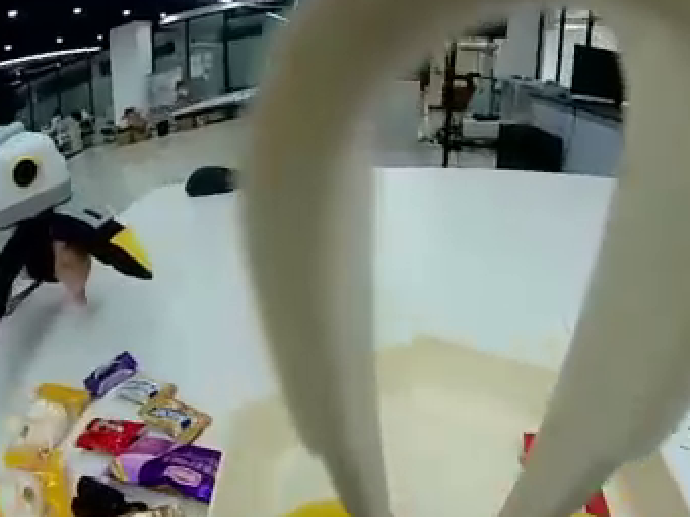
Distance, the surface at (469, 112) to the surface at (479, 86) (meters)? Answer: 0.342 m
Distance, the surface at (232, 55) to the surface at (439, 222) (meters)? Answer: 5.973 m
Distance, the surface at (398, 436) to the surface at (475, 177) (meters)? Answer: 0.527 m
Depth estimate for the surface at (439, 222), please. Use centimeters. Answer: That's 47.2 cm.
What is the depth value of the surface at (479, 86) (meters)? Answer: It's roughly 4.125 m from the lens.
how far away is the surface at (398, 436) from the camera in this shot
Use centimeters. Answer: Approximately 20.1 cm.
